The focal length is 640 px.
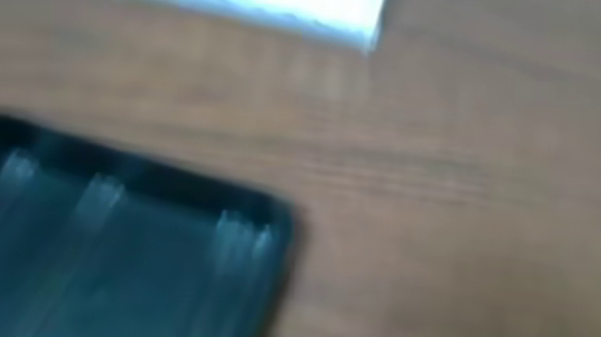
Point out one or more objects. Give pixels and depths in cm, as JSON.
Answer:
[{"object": "tray", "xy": [61, 287], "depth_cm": 35.8}]

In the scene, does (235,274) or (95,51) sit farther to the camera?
(95,51)

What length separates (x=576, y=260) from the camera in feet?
1.179

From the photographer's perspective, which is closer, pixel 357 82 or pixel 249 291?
pixel 249 291

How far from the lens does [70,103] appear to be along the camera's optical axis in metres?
0.422

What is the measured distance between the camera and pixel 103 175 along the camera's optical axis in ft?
1.253

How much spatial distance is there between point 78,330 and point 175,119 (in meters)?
0.138

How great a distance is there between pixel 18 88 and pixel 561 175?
1.125 feet

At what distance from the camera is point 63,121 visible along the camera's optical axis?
0.415m

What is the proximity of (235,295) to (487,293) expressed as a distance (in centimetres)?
14.1

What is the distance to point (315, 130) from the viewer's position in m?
0.411

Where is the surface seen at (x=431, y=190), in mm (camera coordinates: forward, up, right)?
(386, -14, 81)

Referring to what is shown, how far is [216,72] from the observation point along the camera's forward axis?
1.427 ft

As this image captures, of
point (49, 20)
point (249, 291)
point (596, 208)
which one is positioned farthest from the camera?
point (49, 20)

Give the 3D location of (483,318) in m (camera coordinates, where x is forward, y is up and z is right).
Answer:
(0.343, -0.085, 0.103)

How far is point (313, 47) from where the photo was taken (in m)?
0.445

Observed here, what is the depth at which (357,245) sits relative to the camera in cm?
36.9
